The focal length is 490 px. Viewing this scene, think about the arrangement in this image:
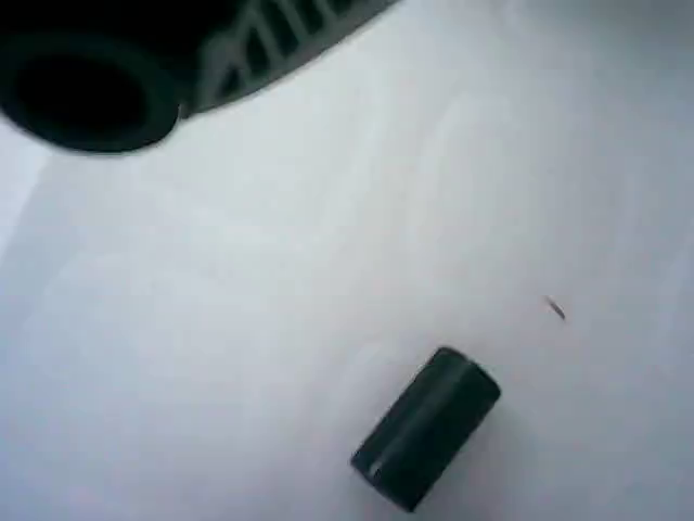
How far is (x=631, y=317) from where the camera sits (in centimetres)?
27.8

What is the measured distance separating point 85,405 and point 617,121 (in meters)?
0.320

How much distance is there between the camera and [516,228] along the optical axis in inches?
10.44

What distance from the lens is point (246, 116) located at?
9.62 inches

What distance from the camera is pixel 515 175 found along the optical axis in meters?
0.261

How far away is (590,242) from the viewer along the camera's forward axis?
27.0 cm

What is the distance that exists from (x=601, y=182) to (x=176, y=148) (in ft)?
0.732

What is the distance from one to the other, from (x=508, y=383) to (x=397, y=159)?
0.463 feet

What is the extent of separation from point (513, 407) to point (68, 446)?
9.63 inches

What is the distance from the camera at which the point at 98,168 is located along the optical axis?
24.4 centimetres

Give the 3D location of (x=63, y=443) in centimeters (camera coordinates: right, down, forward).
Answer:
(-15.7, 9.7, 26.1)

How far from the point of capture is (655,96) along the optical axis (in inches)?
10.22

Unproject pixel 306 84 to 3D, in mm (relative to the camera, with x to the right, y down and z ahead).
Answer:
(-26, -88, 245)

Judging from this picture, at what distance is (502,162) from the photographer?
25.9 centimetres
